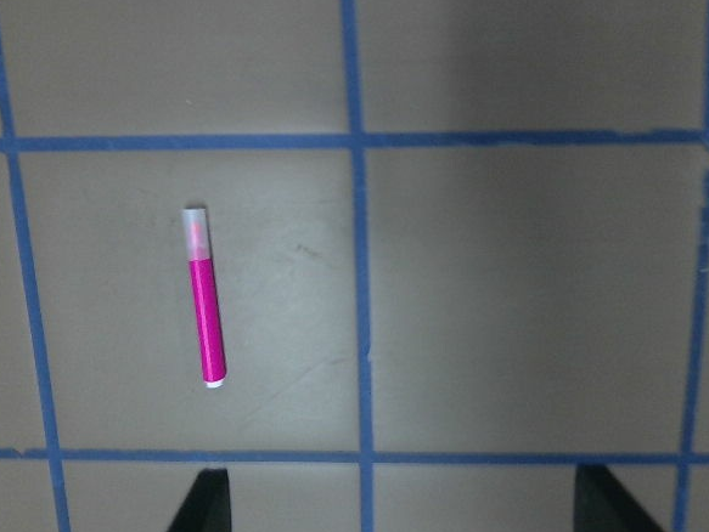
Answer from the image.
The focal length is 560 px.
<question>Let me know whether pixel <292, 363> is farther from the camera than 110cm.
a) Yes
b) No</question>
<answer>b)</answer>
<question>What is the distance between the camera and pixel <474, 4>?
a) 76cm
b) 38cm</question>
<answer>b)</answer>
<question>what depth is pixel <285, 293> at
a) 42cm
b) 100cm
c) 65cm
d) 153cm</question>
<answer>a)</answer>
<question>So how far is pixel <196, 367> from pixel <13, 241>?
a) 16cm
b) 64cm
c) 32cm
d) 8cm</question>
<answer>a)</answer>
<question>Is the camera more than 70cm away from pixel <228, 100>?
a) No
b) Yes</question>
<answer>a)</answer>
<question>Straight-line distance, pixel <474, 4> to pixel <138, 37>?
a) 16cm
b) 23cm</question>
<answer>b)</answer>
